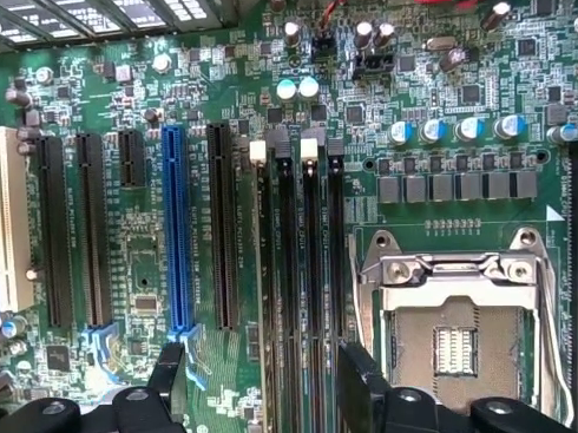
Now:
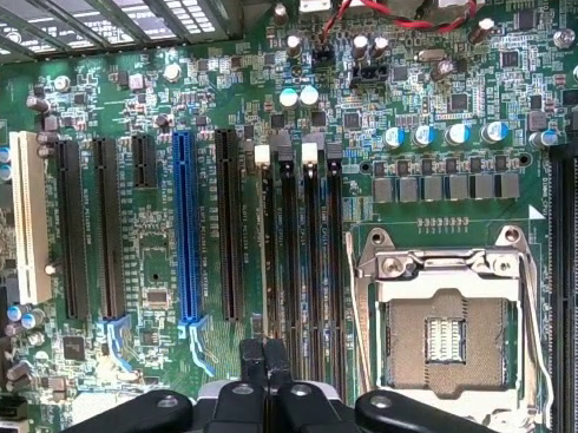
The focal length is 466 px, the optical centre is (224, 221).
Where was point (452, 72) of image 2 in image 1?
[463, 61]
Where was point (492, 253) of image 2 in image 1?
[507, 257]
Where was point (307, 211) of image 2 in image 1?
[306, 212]
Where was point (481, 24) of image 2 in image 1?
[496, 8]
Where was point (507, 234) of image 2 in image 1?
[523, 237]
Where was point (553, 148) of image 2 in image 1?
[574, 143]
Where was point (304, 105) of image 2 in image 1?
[304, 98]
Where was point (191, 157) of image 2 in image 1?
[182, 154]
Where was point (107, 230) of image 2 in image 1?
[93, 232]
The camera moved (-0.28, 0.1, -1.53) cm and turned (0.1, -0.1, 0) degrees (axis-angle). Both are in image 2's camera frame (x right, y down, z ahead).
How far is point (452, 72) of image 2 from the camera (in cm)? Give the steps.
In image 1: (463, 61)
Lens distortion: small
Without the rotation = (463, 61) rotated by (-0.1, 0.1, 0) degrees = (464, 62)
Parallax in x = 464 - 452 = 12 px
Pixels from centre = 464 - 224 = 240 px
Depth = (focal length · move right - pixels from centre · move ahead) / parallax = (466 · (-0.28) - 240 · (-1.53)) / 12 = (-130.48 - (-367.2)) / 12 = 236.72 / 12 = 19.7 cm
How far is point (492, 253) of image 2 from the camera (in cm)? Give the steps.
In image 1: (507, 257)
Lens distortion: small
Without the rotation = (507, 257) rotated by (-0.1, 0.1, 0) degrees = (508, 258)
Parallax in x = 508 - 492 = 16 px
Pixels from centre = 508 - 224 = 284 px
Depth = (focal length · move right - pixels from centre · move ahead) / parallax = (466 · (-0.28) - 284 · (-1.53)) / 16 = (-130.48 - (-434.52)) / 16 = 304.04 / 16 = 19.0 cm
